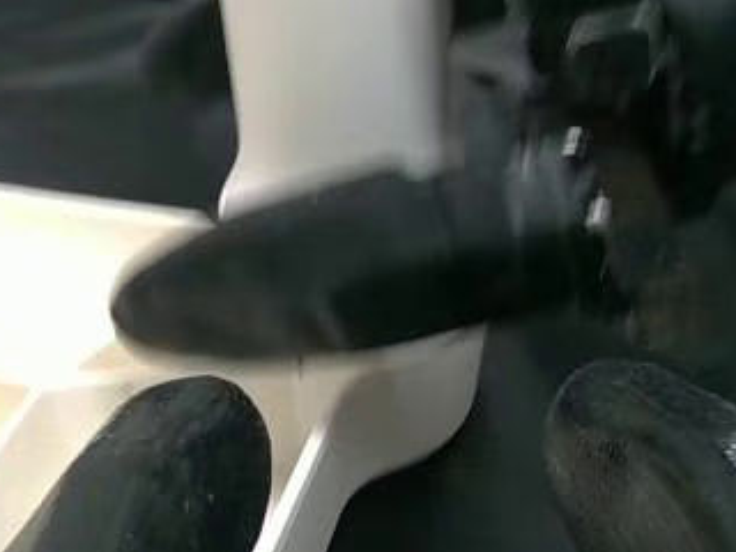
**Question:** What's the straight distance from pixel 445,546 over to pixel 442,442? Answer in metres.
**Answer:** That's roughly 0.026 m.

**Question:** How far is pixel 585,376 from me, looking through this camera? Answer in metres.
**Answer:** It's 0.097 m away.

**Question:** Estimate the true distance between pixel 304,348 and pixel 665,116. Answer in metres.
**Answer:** About 0.062 m.

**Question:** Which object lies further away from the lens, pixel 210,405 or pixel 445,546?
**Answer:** The farther one is pixel 445,546.

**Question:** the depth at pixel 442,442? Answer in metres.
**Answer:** Somewhere near 0.215 m.

